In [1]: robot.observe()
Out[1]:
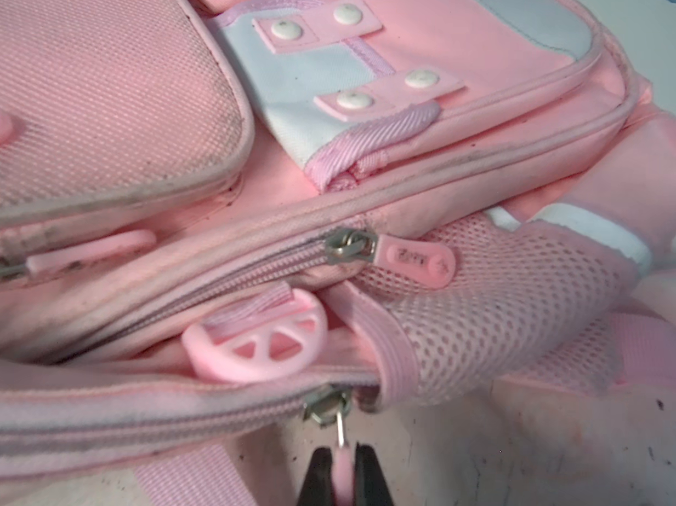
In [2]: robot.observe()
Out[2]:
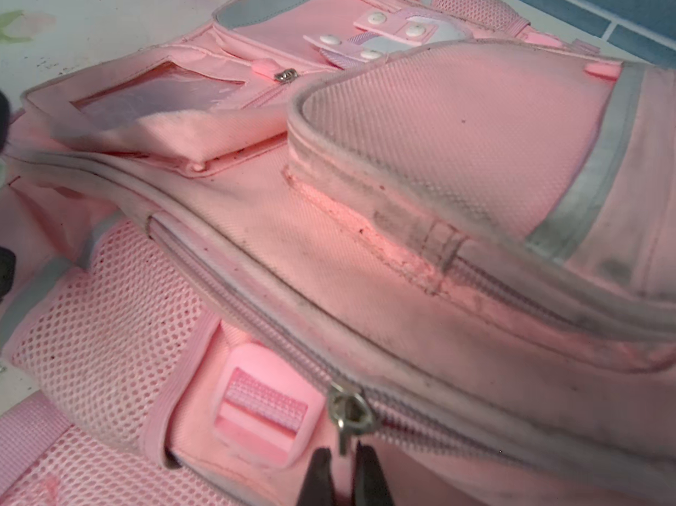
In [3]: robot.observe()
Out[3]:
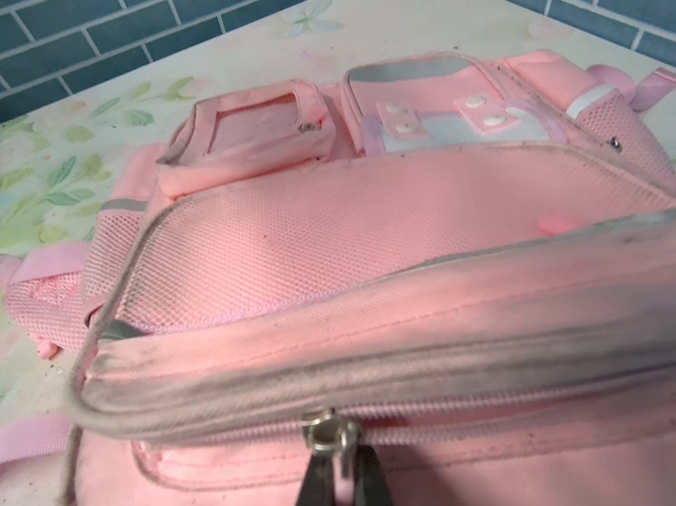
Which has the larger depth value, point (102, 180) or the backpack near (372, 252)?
point (102, 180)
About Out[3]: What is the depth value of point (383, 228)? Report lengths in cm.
15.0
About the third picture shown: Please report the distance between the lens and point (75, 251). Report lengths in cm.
31.4
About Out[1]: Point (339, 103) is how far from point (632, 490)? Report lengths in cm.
17.9
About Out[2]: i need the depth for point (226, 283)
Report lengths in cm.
11.3
